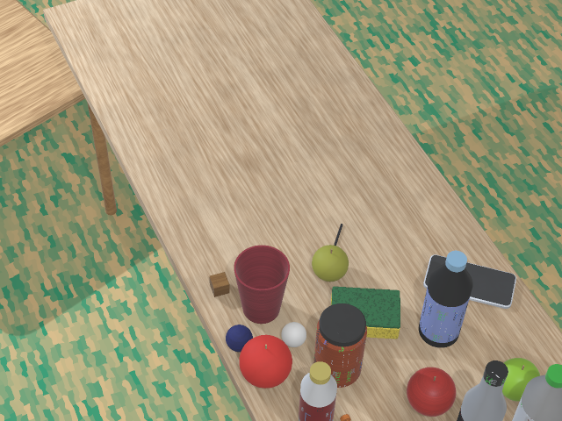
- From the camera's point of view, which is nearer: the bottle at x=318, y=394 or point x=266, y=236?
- The bottle at x=318, y=394
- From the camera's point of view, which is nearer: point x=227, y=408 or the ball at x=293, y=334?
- The ball at x=293, y=334
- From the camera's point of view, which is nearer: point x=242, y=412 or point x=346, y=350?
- Point x=346, y=350
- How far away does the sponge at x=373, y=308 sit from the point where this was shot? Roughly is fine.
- 1.7 m
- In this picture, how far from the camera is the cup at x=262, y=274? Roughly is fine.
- 1.7 m
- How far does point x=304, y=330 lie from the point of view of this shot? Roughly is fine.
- 1.7 m
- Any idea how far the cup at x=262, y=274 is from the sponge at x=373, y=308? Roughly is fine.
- 0.2 m
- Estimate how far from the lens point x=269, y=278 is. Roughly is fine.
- 1.7 m
